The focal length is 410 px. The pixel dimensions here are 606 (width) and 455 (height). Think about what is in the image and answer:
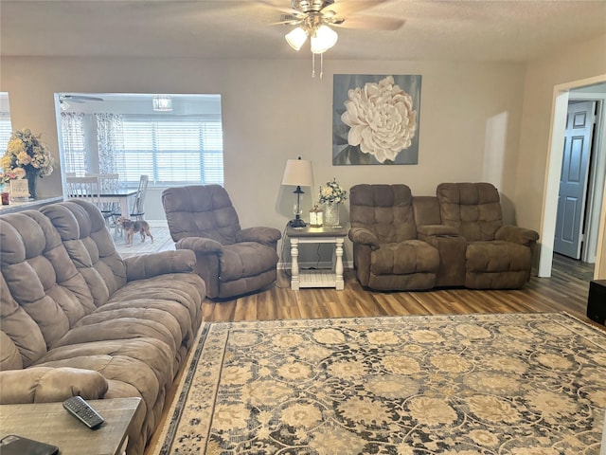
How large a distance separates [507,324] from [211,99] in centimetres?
652

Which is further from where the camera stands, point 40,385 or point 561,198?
point 561,198

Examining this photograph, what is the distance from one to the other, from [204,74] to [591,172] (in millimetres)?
4931

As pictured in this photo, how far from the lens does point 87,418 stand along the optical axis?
4.09 feet

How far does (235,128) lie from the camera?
4695 millimetres

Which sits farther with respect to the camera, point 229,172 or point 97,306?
point 229,172

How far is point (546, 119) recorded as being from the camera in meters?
4.54

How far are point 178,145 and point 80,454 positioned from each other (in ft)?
24.9

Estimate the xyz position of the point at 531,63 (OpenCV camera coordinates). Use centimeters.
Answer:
(268, -192, 478)

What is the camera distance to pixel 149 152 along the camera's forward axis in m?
8.09

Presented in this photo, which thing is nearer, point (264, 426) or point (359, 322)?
point (264, 426)

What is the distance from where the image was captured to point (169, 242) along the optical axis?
6695 mm

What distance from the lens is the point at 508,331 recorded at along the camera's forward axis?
317 centimetres

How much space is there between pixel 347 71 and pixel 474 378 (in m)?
3.52

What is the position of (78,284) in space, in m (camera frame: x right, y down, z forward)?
(-1.35, 0.34, 2.44)

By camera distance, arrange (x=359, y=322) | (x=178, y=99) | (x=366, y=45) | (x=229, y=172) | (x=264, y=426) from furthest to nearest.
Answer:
1. (x=178, y=99)
2. (x=229, y=172)
3. (x=366, y=45)
4. (x=359, y=322)
5. (x=264, y=426)

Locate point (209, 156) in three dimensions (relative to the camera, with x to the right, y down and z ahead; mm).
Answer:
(-1874, -1418, 8180)

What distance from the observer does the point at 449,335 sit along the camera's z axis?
3.11m

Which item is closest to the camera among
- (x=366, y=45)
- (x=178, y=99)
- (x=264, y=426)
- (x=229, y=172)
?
(x=264, y=426)

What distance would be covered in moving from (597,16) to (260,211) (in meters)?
3.58

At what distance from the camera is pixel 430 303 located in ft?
12.6

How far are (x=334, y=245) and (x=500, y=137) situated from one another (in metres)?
2.42

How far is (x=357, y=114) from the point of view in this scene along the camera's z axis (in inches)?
187
